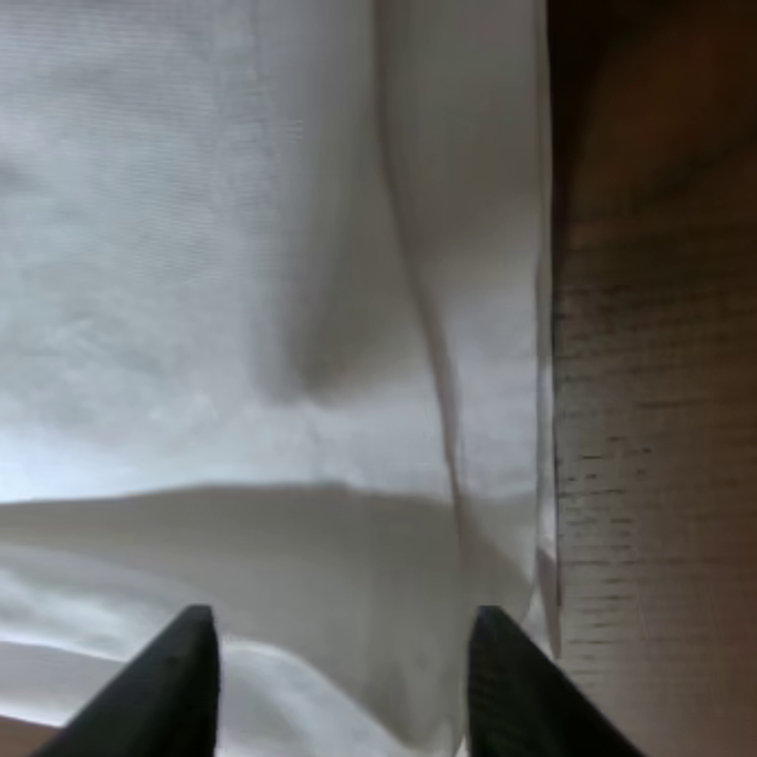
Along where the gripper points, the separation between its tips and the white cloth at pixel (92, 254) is 5.4 centimeters.
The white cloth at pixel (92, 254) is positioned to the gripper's left.
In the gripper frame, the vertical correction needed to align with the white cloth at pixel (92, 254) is 4.1 centimeters up.
